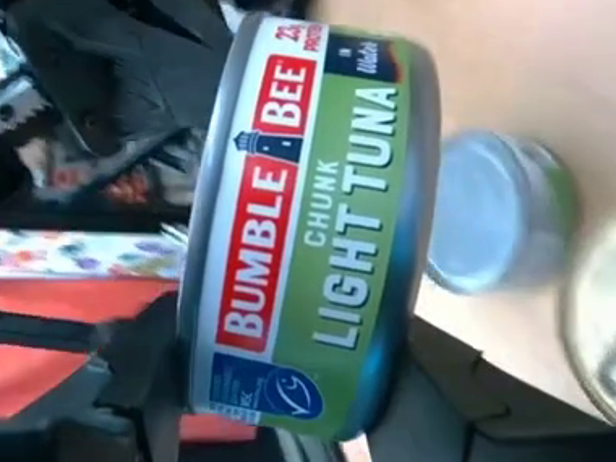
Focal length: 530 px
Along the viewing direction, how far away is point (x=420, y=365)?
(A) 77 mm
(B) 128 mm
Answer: A
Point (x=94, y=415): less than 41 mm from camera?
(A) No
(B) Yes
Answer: A
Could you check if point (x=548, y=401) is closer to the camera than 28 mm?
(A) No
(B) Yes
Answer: A
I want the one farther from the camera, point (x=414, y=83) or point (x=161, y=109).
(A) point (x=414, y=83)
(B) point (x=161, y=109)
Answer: B
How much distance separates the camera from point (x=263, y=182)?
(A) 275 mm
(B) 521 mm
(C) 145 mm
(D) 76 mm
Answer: D
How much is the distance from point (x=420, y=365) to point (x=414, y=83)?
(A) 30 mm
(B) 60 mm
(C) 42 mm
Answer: C
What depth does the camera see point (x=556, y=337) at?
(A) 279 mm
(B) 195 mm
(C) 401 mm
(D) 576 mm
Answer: A
